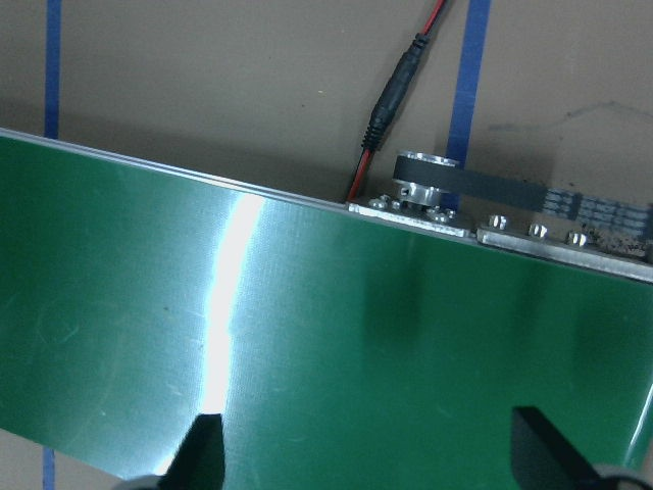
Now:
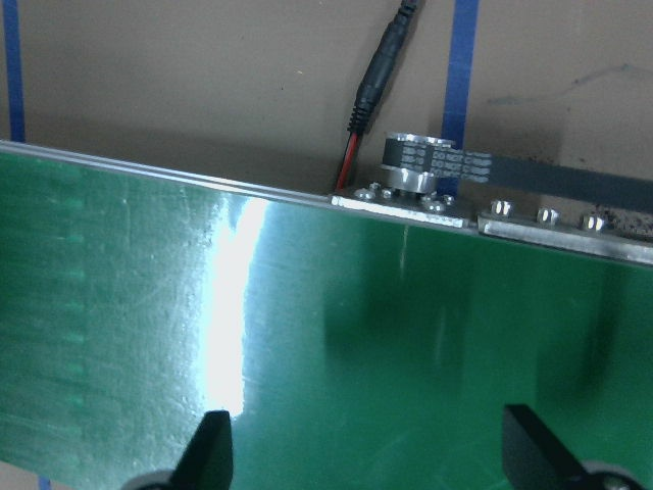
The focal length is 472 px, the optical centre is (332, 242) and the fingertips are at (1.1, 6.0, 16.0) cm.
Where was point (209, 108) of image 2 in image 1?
[234, 119]
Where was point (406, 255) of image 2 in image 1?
[412, 259]
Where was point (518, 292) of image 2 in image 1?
[510, 296]
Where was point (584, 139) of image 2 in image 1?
[573, 165]
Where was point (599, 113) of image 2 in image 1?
[588, 143]
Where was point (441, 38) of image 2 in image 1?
[449, 69]
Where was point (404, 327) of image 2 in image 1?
[406, 323]
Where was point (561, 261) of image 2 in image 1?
[549, 271]
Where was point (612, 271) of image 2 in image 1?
[592, 280]
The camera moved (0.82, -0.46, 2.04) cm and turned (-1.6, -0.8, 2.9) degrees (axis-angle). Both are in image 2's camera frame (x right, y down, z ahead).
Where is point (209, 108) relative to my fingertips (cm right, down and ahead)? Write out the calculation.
Match in image 1: (234, 119)
Lens distortion: small
Corrected for the turn = (234, 119) rotated by (1.6, 0.8, -2.9) degrees = (234, 110)
Shift in x = 234 - 209 = 25 px
Pixels from centre = 234 - 332 = -98 px
Depth = (focal length · move right - pixels from centre · move ahead) / shift = (472 · 0.82 - (-98) · 2.04) / 25 = (387.04 - (-199.92)) / 25 = 586.96 / 25 = 23.5 cm
Right of the camera = (x - centre x) · depth / focal length = (209 - 332) · 23.5 / 472 = -6.1 cm
Down from the camera = (y - centre y) · depth / focal length = (108 - 242) · 23.5 / 472 = -6.7 cm
Offset = (right, down, depth) - fingertips = (-6.1, -6.7, 23.5) - (1.1, 6.0, 16.0) = (-7.2, -12.7, 7.5) cm
If I closed now, would that point be between the fingertips? no
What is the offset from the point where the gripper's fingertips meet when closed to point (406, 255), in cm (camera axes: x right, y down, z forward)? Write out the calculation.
Match in image 1: (412, 259)
Lens distortion: small
Corrected for the turn = (412, 259) rotated by (1.6, 0.8, -2.9) degrees = (419, 242)
Shift in x = 419 - 406 = 13 px
Pixels from centre = 419 - 332 = 87 px
Depth = (focal length · move right - pixels from centre · move ahead) / shift = (472 · 0.82 - 87 · 2.04) / 13 = (387.04 - 177.48) / 13 = 209.56 / 13 = 16.1 cm
Right of the camera = (x - centre x) · depth / focal length = (406 - 332) · 16.1 / 472 = 2.5 cm
Down from the camera = (y - centre y) · depth / focal length = (255 - 242) · 16.1 / 472 = 0.4 cm
Offset = (right, down, depth) - fingertips = (2.5, 0.4, 16.1) - (1.1, 6.0, 16.0) = (1.4, -5.6, 0.1) cm
If I closed now, would that point be between the fingertips? no
